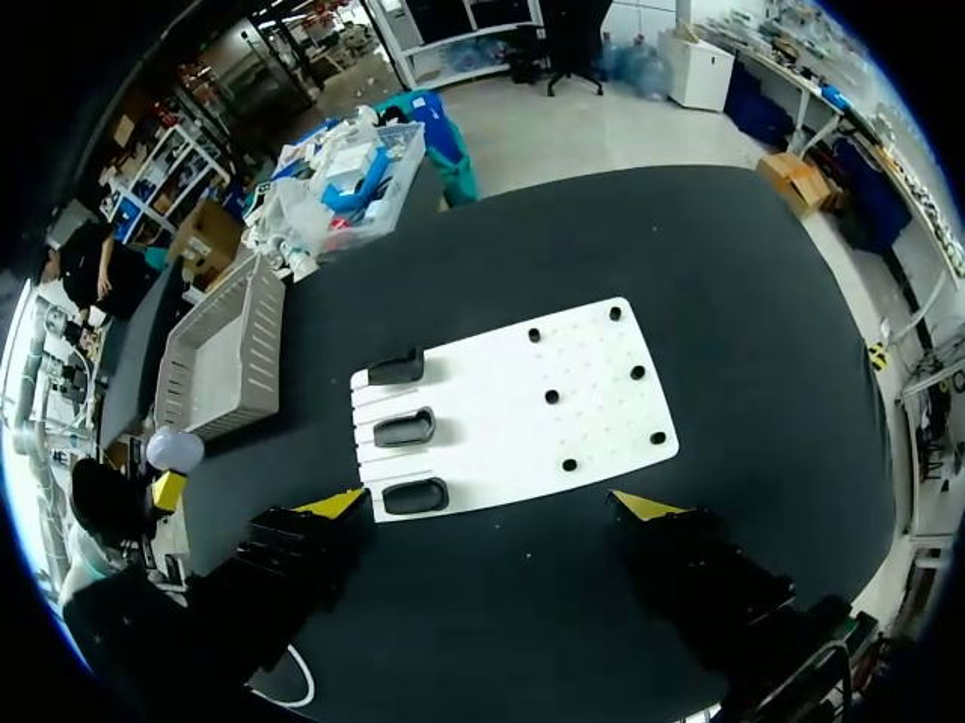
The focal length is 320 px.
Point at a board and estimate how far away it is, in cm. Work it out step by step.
Pixel: (513, 407)
Edge pixels: (483, 334), (530, 497)
Size in the image = sqrt((530 - 483)**2 + (497 - 334)**2) = 170 px
True size ~ 15.9 cm
Distance = focal length * true size / size in the image = 320 * 15.9 / 170 = 29.9 cm
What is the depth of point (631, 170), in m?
0.345
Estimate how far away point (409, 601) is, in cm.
25.6
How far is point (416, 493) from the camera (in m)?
0.252
